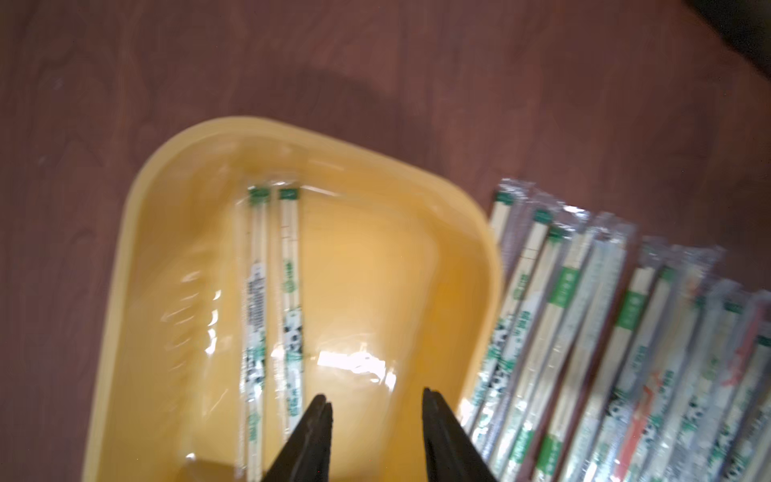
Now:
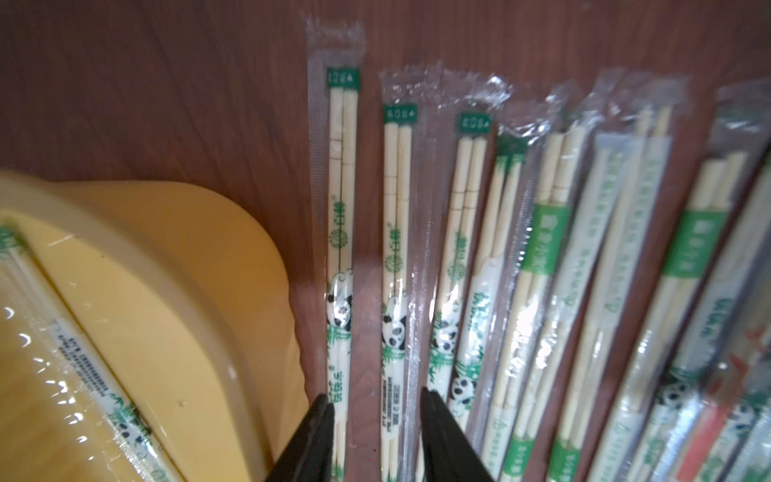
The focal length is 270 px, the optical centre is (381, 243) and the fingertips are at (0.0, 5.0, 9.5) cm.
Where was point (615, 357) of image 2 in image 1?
[589, 373]
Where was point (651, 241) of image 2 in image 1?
[611, 303]
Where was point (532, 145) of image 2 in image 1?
[567, 235]
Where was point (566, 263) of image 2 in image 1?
[573, 304]
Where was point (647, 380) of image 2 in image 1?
[603, 393]
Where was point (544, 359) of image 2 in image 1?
[551, 366]
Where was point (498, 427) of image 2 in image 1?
[515, 416]
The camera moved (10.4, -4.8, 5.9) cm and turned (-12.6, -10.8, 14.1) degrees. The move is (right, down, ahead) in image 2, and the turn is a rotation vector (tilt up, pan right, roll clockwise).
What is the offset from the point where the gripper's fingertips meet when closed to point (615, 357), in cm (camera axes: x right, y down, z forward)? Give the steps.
Same point in image 1: (589, 373)
Lens distortion: small
Corrected for the turn = (589, 373) rotated by (12.6, 10.8, -14.1) degrees = (690, 258)
Parallax in y = 258 - 357 = -99 px
Pixels from centre = 258 - 243 = 15 px
Depth = (focal length × move down - pixels from centre × move ahead) / parallax = (270 × (-4.8) - 15 × 5.9) / (-99) = (-1296 - 88.5) / (-99) = -1384.5 / (-99) = 14.0 cm
Right of the camera ≈ 12.2 cm
Down from the camera ≈ 5.6 cm
From the fingertips = (right, down, depth) - fingertips = (12.2, 5.6, 14.0) - (0.0, 5.0, 9.5) = (12.2, 0.6, 4.5) cm
Between the fingers? no
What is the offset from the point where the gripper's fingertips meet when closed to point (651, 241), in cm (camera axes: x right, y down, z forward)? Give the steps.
Same point in image 1: (611, 303)
Lens distortion: small, but non-square pixels can throw off triangulation
Depth ≈ 11.3 cm
Right of the camera = (x - centre x) × depth / focal length = (651 - 381) × 11.3 / 270 = 11.3 cm
Down from the camera = (y - centre y) × depth / focal length = (241 - 243) × 11.3 / 270 = -0.1 cm
From the fingertips = (right, down, depth) - fingertips = (11.3, -0.1, 11.3) - (0.0, 5.0, 9.5) = (11.3, -5.1, 1.8) cm
Between the fingers? no
